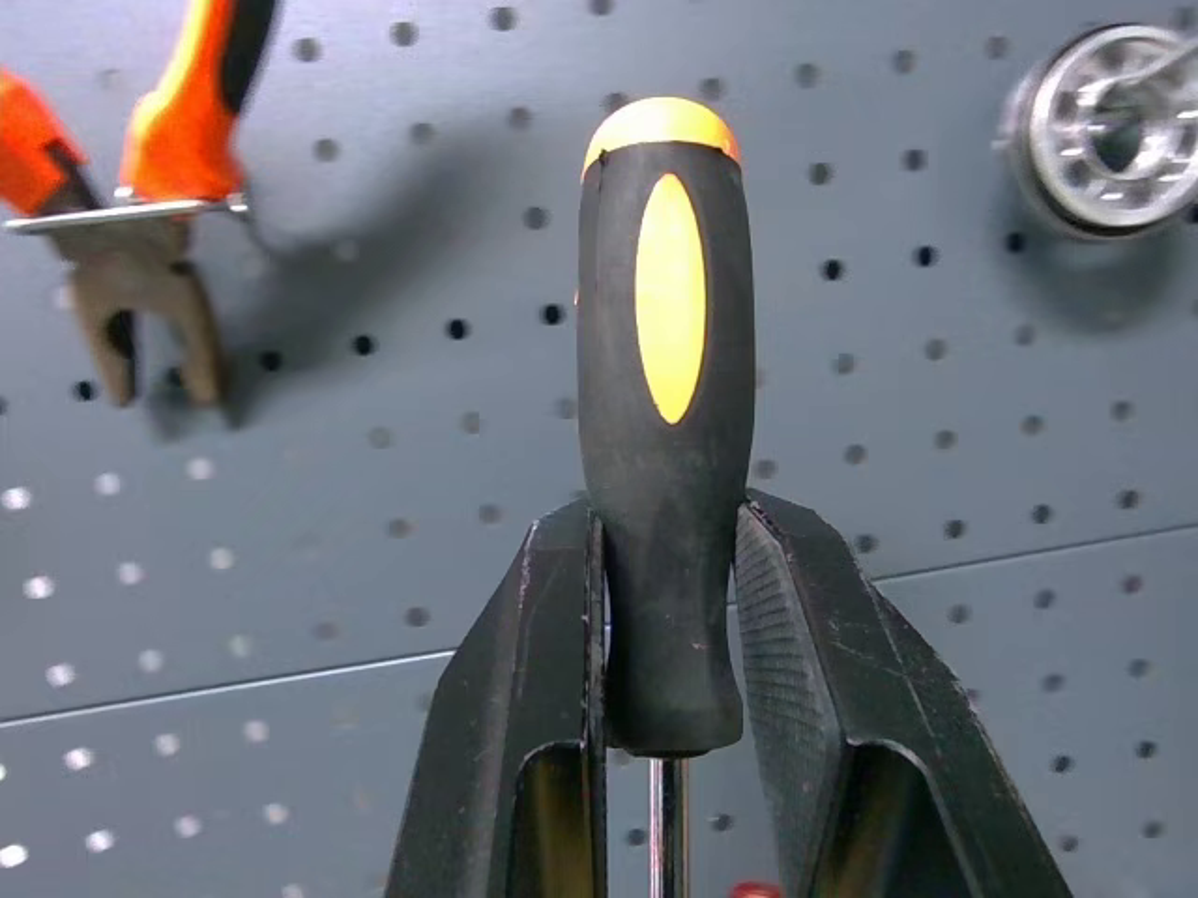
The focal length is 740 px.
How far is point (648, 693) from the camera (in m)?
0.089
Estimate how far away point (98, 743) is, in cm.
21.9
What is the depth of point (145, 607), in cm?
21.4
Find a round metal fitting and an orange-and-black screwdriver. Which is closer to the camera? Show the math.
Round metal fitting: pixel (1103, 124), depth ≈ 20.1 cm
Orange-and-black screwdriver: pixel (663, 376), depth ≈ 8.9 cm
Comparison: 8.9 < 20.1
Answer: orange-and-black screwdriver
